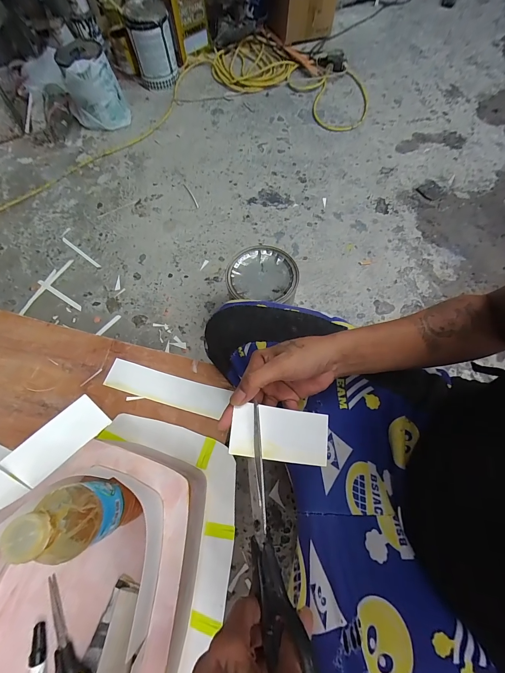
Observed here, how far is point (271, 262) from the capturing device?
0.67 meters

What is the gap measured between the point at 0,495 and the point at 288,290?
0.55 meters

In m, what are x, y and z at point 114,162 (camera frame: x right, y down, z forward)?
(-0.522, -0.658, 1.097)

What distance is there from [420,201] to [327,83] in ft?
2.21

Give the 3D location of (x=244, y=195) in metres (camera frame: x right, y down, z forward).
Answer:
(-0.028, -0.490, 1.013)

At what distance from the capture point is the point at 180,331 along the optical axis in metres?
0.83

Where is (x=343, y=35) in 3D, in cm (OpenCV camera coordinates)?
(40.7, -135.1, 130.3)

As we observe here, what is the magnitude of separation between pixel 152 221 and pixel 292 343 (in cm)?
85.8

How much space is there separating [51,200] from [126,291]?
0.49 m

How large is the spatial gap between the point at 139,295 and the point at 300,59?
1.27 m

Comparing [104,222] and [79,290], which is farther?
[104,222]

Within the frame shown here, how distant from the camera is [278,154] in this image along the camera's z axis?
107.5 centimetres

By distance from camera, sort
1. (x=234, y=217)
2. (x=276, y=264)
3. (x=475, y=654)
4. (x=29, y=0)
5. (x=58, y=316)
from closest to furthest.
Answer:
(x=475, y=654)
(x=276, y=264)
(x=58, y=316)
(x=234, y=217)
(x=29, y=0)

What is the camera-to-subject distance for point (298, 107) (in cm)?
115.6

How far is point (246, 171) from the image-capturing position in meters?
1.05

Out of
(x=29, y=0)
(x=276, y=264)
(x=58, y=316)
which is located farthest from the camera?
(x=29, y=0)

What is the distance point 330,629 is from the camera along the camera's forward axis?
1.042 ft

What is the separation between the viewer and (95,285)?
88.6 cm

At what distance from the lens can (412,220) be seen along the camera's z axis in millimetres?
964

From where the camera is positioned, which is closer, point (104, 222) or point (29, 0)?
point (104, 222)

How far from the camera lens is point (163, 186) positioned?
1032 mm

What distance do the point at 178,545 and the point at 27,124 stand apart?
1565 mm

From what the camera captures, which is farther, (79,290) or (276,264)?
(79,290)
